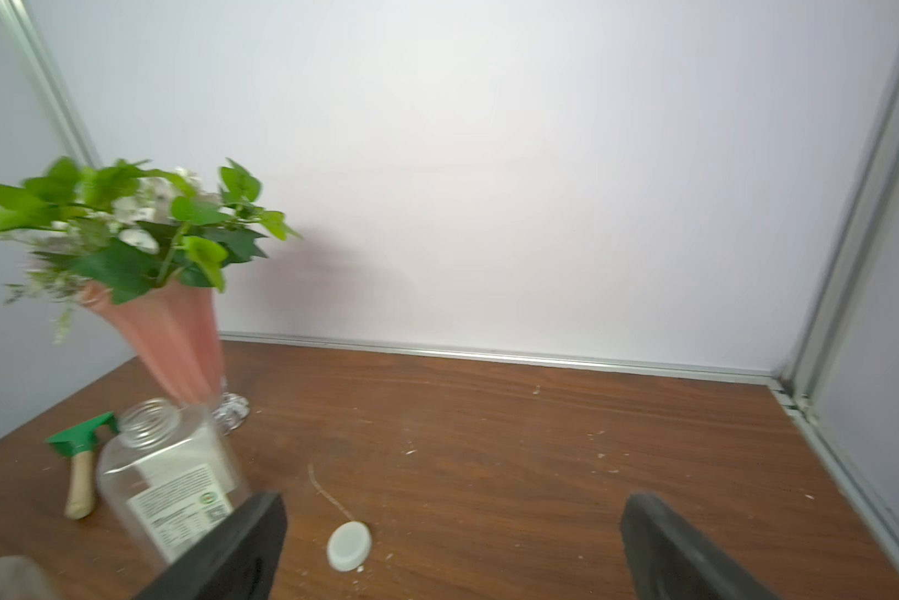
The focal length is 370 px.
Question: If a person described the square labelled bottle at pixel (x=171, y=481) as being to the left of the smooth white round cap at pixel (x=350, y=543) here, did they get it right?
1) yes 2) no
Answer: 1

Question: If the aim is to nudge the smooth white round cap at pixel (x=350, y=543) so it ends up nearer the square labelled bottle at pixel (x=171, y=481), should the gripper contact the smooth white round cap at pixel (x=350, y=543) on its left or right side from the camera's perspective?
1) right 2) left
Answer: 1

